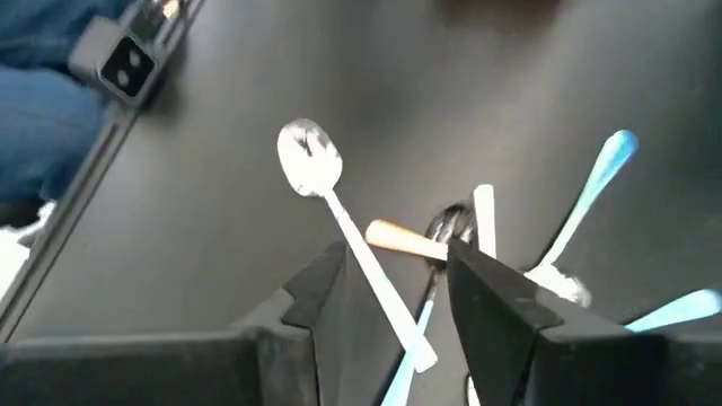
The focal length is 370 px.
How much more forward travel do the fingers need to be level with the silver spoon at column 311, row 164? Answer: Roughly 17.7 cm.
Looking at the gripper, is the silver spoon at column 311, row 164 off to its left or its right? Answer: The answer is left.
